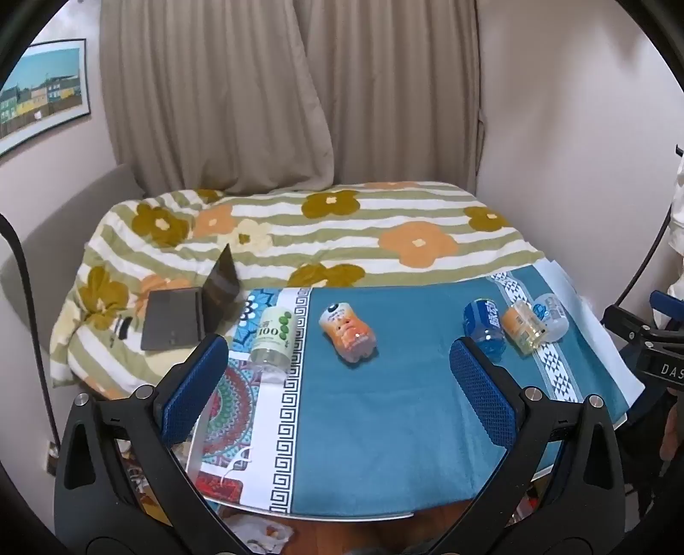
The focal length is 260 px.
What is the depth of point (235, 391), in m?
0.35
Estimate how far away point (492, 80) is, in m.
1.03
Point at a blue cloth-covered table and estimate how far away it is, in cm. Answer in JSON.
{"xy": [384, 427], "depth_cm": 30.4}
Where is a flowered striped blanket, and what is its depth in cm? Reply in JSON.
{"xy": [320, 231], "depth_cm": 106.3}
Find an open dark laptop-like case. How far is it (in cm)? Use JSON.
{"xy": [188, 312], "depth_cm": 73.0}
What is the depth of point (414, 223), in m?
1.08
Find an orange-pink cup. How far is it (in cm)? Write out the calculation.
Position in the image: (348, 331)
Edge pixels: (325, 310), (369, 357)
Apparent span = sqrt((369 - 325)^2 + (357 - 310)^2) = 64 px
True span: about 10.0 cm
Depth = focal length * true span / apparent span = 260 * 10.0 / 64 = 40.6 cm
